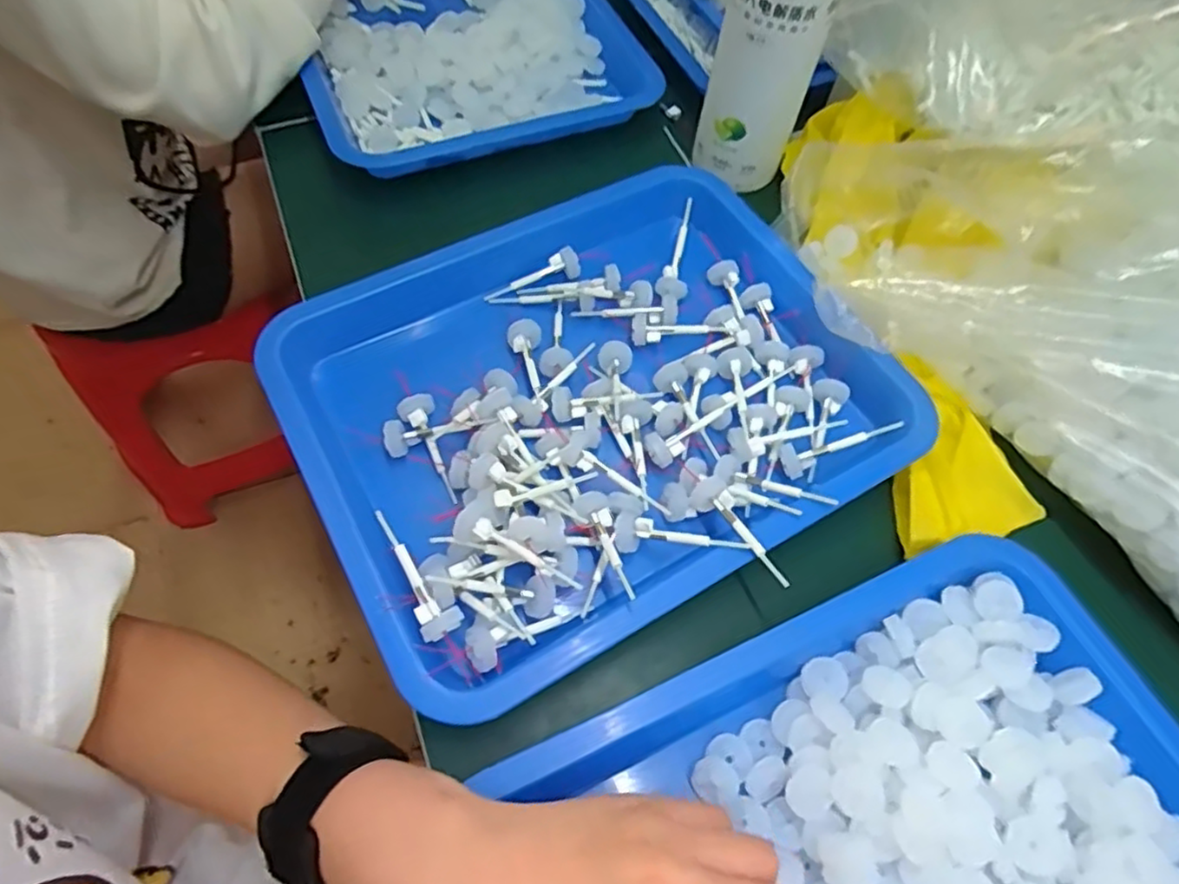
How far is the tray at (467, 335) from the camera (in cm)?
40.5
